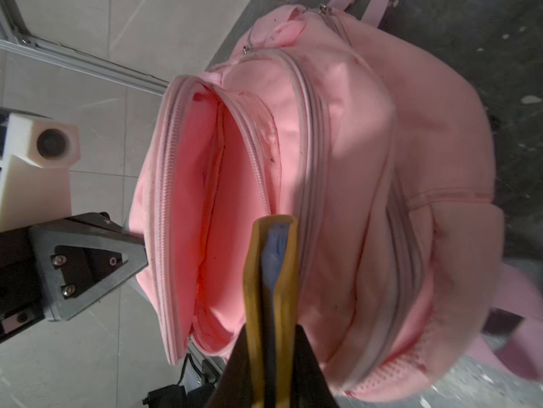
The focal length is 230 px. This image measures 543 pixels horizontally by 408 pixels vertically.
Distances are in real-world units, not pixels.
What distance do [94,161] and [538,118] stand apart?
0.843 metres

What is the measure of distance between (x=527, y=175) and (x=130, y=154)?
2.713 feet

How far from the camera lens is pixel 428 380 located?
0.106 metres

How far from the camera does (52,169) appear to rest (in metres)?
0.177

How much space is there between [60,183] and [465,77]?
325 millimetres

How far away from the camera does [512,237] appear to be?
0.497ft

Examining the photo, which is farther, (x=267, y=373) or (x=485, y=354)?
(x=485, y=354)

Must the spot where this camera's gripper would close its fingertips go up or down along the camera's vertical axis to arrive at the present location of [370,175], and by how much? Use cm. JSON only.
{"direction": "up", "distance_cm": 6.4}

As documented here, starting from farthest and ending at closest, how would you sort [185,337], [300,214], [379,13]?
[379,13] > [185,337] > [300,214]

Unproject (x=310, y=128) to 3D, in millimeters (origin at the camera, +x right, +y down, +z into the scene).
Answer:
(20, -36, 117)

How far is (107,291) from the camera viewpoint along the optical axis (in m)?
0.162

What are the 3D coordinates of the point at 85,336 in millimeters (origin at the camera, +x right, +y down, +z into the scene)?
(-496, 332, 613)

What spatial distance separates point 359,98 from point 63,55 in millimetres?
841

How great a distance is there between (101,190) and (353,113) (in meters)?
0.756

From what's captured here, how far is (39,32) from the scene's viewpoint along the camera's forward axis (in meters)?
0.565

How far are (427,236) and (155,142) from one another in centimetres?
14.8

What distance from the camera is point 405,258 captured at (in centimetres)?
10.6

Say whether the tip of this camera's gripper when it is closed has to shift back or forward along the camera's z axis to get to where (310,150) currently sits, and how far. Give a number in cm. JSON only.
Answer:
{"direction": "forward", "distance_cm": 2.1}

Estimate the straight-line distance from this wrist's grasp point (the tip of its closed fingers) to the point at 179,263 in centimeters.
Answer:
7.1

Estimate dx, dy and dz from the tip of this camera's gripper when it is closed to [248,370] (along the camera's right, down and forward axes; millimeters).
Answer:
(-6, -9, -33)

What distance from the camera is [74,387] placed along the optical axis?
59.2 cm

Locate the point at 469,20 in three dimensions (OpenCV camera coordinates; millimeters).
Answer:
(151, -131, 173)

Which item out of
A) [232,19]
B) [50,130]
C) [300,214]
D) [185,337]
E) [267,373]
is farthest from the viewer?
[232,19]

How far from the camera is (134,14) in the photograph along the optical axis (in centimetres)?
51.8

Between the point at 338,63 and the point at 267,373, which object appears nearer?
the point at 267,373

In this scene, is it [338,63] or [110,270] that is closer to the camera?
[338,63]

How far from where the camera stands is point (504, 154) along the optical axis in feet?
0.511
